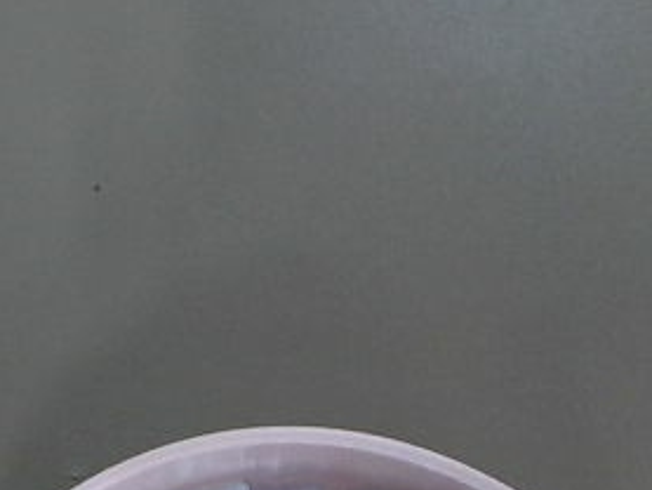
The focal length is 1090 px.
**How far is the point at (384, 302) from me, looking through this camera in centimeters? Return JSON.**
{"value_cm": 35.3}

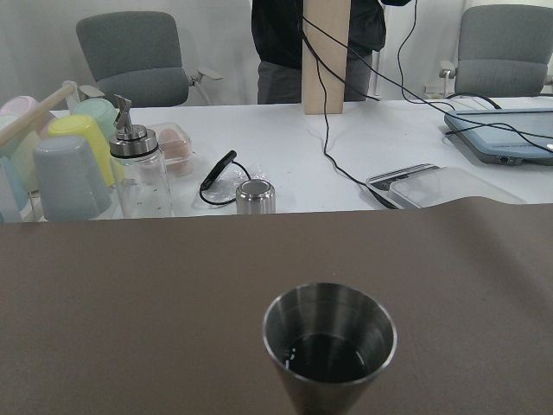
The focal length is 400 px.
**How far is the point at (185, 302) from me, looking through this camera in centimeters? Return JSON.**
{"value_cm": 31.6}

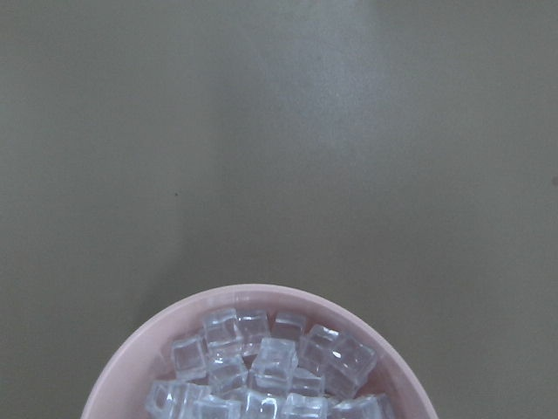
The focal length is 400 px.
**How far is the point at (316, 45) from me, looking through this camera in centimeters? Return JSON.**
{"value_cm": 35.8}

